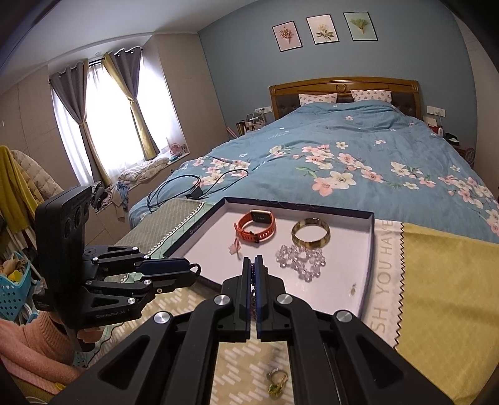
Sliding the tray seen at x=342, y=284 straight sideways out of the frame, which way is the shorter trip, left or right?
Right.

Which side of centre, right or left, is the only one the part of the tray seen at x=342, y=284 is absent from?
Left.

